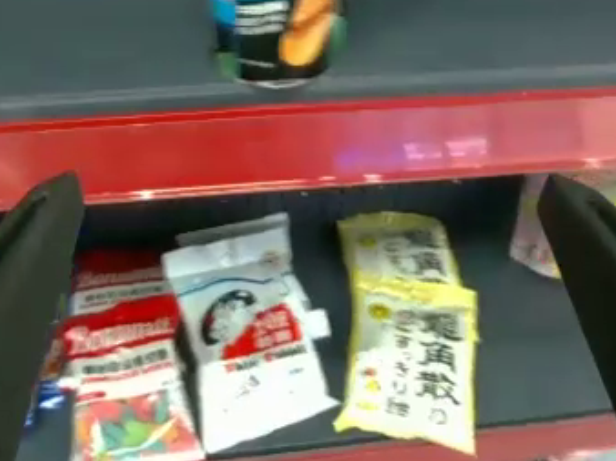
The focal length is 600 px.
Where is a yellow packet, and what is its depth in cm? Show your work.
Location: (416, 319)
Opposite edges: (350, 353), (472, 371)
Span in the image = √((472 - 350)² + (371 - 353)²) = 123 px
Real span ≈ 12.4 cm
Distance from the camera = focal length × real span / span in the image = 600 × 12.4 / 123 = 60.5 cm
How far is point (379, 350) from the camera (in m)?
0.626
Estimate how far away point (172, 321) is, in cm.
62.4
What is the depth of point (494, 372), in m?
0.640
